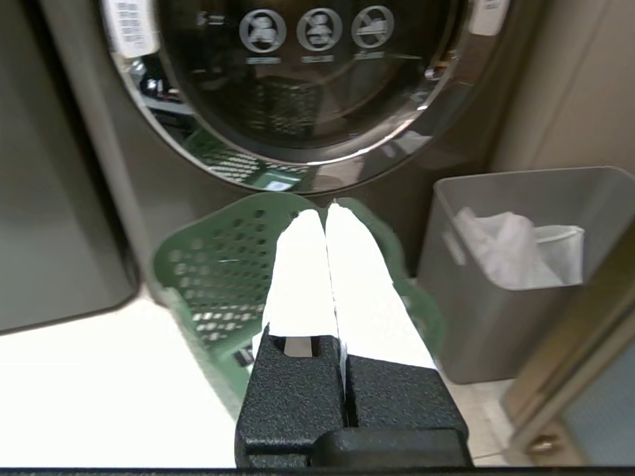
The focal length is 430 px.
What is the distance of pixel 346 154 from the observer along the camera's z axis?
689mm

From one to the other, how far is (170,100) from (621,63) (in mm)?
683

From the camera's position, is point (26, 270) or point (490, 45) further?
point (26, 270)

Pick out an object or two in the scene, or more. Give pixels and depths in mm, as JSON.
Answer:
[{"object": "basket", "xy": [220, 277], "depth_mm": 751}]

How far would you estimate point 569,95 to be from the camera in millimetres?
701

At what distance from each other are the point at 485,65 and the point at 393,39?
0.154 meters

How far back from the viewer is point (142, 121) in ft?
1.954

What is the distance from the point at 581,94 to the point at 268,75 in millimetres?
501

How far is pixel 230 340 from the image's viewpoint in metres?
0.834

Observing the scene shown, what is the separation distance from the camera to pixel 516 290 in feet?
1.973

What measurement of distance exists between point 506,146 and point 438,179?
13.9 centimetres

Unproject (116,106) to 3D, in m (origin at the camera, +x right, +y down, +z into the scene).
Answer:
(-0.281, -0.183, 0.577)

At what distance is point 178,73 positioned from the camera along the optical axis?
55.1 cm

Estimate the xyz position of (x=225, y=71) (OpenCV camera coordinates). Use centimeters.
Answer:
(-12.5, -22.5, 57.1)

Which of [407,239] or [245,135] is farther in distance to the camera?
[407,239]

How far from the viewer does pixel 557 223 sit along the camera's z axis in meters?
0.881

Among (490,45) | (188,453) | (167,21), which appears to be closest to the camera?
(167,21)

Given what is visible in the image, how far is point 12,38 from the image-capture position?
518 mm
